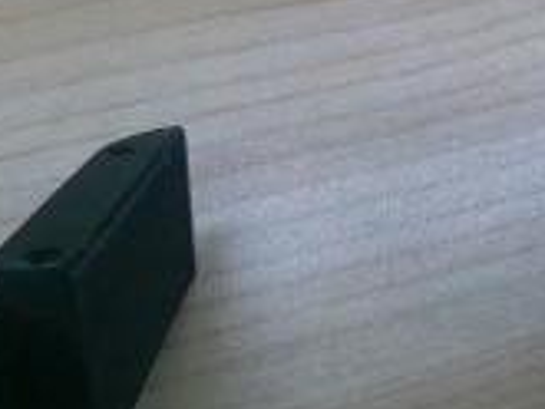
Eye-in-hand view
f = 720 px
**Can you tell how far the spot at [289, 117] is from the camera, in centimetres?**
Its depth is about 11.8 centimetres.

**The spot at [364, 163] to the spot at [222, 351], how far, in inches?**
Somewhere around 1.4 inches.

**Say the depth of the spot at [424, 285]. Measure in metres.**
0.104 metres from the camera.

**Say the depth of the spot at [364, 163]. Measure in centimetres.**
Looks like 11.3 centimetres.

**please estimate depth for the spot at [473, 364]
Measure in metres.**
Roughly 0.099 metres from the viewpoint.

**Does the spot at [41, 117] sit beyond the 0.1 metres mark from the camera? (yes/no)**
yes

